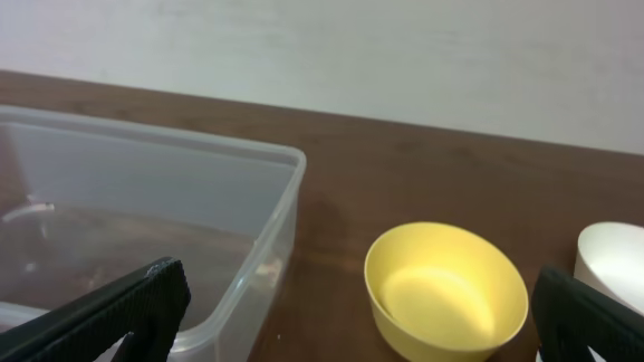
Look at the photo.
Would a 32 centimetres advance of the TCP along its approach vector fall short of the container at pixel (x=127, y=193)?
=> no
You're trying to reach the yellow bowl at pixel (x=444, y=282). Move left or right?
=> right
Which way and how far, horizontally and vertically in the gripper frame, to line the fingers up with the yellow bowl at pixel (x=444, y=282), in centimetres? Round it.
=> right by 8; down by 16
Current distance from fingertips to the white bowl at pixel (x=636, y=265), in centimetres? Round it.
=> 36
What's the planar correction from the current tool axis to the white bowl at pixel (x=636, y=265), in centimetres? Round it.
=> right by 26; down by 16
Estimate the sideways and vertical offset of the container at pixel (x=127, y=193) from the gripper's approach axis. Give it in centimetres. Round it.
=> left by 22; down by 11
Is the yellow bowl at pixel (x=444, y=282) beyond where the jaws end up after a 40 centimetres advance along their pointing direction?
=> no
